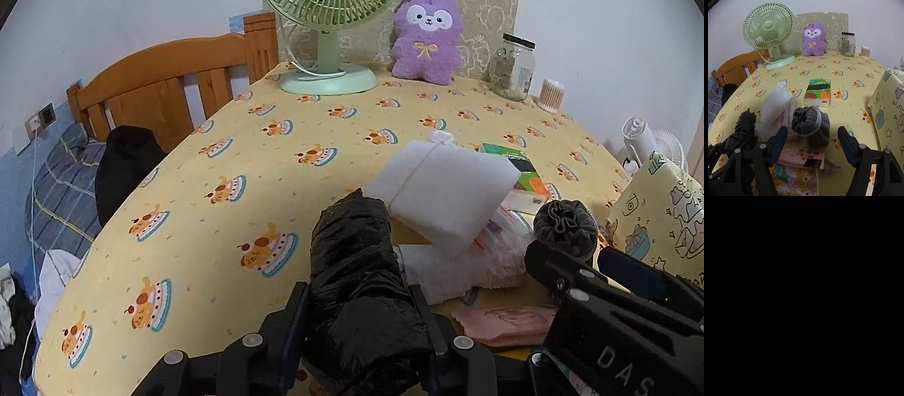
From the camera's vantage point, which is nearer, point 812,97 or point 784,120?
point 784,120

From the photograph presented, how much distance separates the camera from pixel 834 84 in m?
0.248

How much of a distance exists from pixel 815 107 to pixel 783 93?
0.066 metres

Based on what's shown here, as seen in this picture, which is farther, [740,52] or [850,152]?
[740,52]

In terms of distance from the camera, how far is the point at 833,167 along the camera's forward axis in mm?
99

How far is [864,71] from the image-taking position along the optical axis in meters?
0.292

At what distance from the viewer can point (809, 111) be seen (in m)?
0.111

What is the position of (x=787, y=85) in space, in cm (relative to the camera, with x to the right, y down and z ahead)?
(-5.5, -3.8, 27.5)

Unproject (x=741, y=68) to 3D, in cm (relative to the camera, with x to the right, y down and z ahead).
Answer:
(-58.3, -27.9, 66.2)

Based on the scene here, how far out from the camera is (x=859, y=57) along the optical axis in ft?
1.424

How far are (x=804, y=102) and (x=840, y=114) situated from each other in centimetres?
7.9

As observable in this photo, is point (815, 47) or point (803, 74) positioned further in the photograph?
point (815, 47)

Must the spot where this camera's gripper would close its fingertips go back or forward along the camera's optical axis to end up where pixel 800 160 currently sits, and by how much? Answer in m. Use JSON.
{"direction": "back", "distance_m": 0.035}

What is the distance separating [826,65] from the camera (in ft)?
1.162

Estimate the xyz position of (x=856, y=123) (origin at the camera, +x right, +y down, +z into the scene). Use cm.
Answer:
(9.2, 4.6, 14.7)

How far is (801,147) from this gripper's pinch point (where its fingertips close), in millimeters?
38

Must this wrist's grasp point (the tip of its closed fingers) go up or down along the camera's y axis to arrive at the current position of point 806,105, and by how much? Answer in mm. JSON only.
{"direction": "up", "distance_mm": 29}

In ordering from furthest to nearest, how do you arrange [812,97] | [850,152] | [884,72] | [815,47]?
[815,47]
[812,97]
[884,72]
[850,152]

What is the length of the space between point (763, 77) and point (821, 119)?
13.50 inches

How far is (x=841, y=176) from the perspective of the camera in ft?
0.284

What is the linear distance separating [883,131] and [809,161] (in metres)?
0.113

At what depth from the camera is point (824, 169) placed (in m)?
0.100

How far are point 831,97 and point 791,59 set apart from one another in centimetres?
34.0

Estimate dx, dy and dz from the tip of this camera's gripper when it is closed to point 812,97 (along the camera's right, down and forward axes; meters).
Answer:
(0.002, -0.045, 0.058)

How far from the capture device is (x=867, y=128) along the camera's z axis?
5.29 inches

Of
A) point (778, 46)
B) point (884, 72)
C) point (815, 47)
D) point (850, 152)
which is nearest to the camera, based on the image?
point (850, 152)

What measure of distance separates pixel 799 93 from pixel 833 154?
164 mm
